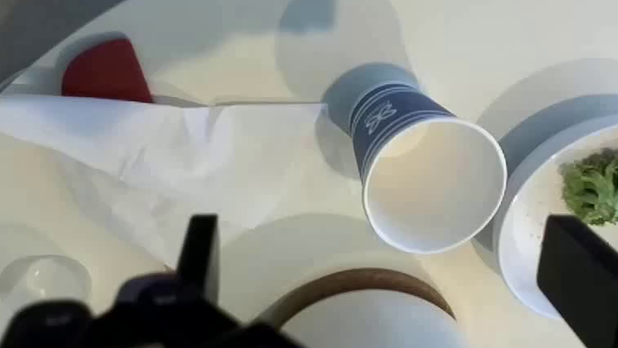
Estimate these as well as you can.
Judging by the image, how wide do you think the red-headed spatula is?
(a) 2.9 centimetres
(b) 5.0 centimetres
(b)

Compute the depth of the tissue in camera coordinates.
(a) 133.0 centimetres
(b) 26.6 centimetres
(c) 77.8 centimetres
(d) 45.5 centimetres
(d)

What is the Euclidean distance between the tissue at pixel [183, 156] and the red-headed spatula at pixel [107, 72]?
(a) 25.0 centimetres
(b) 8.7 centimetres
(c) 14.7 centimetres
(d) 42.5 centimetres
(b)

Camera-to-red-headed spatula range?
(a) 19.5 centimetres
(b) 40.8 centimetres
(b)

